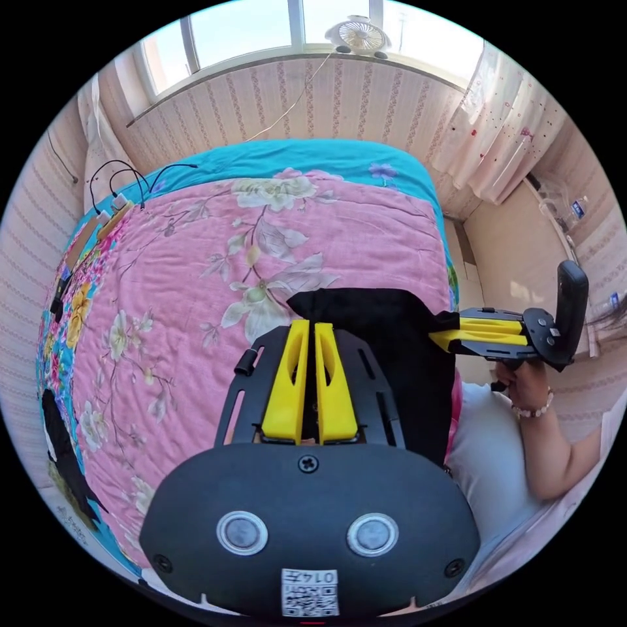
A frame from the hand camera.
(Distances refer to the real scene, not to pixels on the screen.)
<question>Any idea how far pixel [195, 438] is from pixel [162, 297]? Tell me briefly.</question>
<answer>Best guess: 25.3 cm.</answer>
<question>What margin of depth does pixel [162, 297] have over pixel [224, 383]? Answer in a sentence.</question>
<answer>I'd say 4.4 cm.</answer>
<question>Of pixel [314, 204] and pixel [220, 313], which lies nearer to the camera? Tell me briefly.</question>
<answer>Going with pixel [220, 313].</answer>
